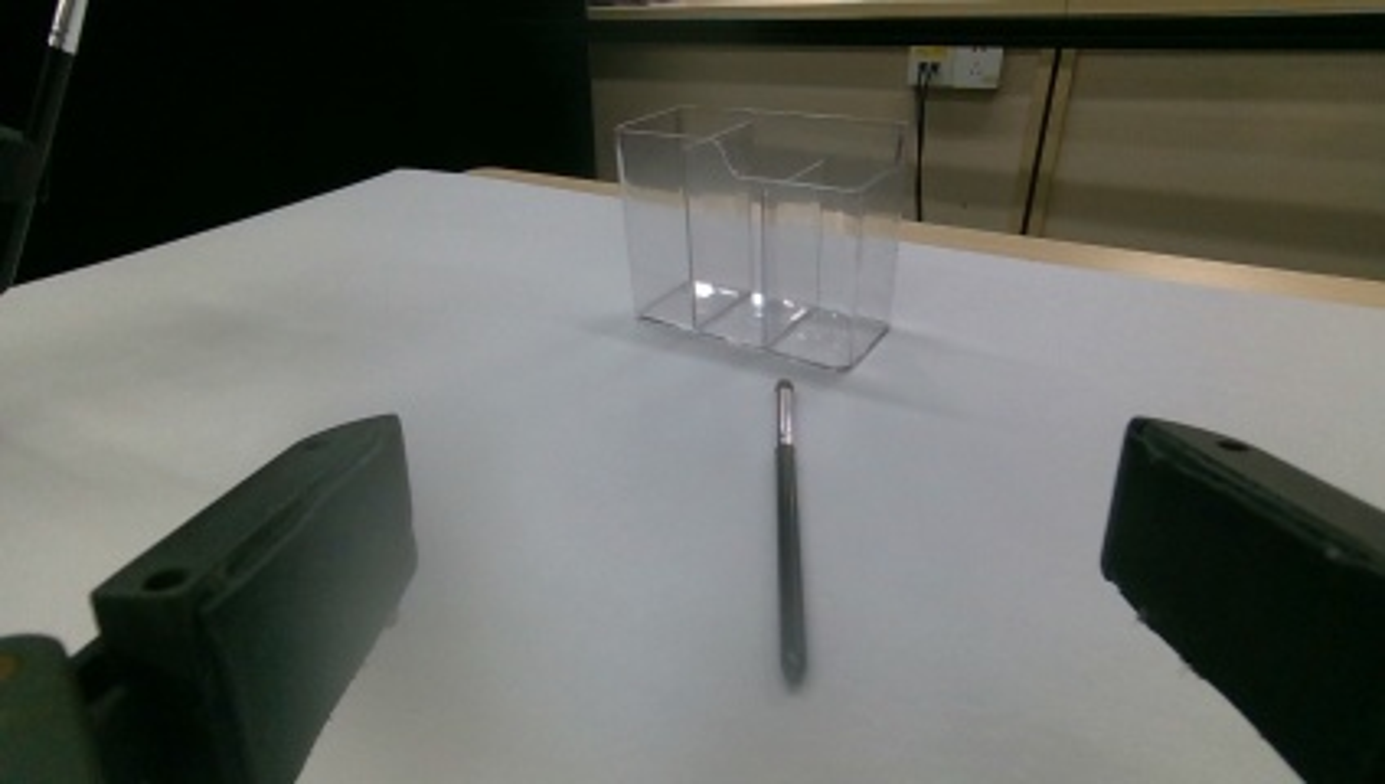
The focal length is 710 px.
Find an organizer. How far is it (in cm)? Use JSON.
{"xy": [762, 191], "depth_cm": 30.4}
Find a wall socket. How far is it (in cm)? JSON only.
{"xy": [965, 66], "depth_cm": 135.4}
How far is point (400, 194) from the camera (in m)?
0.630
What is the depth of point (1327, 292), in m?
0.423
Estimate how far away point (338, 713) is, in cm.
19.1
